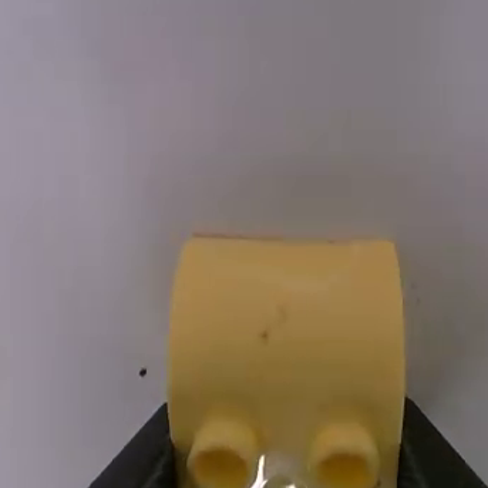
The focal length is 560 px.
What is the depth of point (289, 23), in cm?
7.6
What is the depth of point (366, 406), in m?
0.073
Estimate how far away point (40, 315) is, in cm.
9.6
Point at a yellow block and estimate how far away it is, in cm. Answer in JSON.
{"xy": [286, 322], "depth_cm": 7.4}
